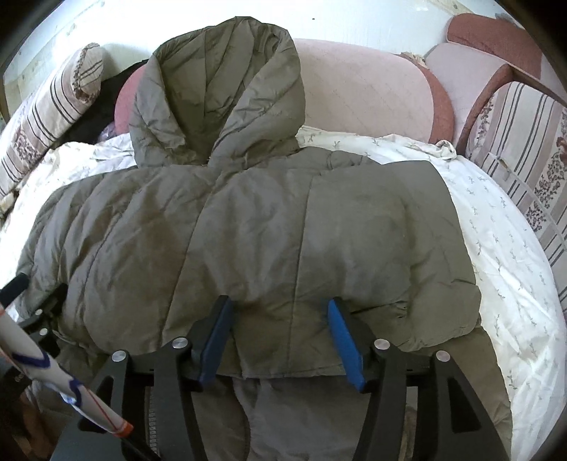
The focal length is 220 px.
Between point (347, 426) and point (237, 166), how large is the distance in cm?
25.7

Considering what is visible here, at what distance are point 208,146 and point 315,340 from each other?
0.30m

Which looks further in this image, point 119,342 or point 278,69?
point 278,69

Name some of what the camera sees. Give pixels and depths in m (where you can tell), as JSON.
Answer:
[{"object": "striped cushion", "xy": [525, 142]}, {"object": "white tube", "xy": [53, 383]}, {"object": "hood", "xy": [220, 92], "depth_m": 0.280}, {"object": "olive-grey hooded puffer jacket", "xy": [248, 231], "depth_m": 0.142}]

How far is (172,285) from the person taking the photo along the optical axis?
121mm

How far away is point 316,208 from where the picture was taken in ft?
0.47

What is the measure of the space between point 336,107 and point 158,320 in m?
0.42

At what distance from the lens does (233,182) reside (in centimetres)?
16.5

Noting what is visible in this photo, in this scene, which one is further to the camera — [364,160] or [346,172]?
[364,160]

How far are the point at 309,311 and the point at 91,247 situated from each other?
0.17m

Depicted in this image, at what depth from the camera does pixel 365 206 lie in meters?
0.14

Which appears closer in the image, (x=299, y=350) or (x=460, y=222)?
(x=299, y=350)

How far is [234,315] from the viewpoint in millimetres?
121

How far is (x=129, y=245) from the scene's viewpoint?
0.12 meters

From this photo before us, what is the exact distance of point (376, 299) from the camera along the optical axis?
0.12m

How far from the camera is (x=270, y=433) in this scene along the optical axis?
92 millimetres

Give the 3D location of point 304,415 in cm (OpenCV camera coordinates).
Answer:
(1.4, 9.7, 9.7)

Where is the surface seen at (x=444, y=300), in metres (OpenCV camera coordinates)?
(0.123, 0.041, 0.126)
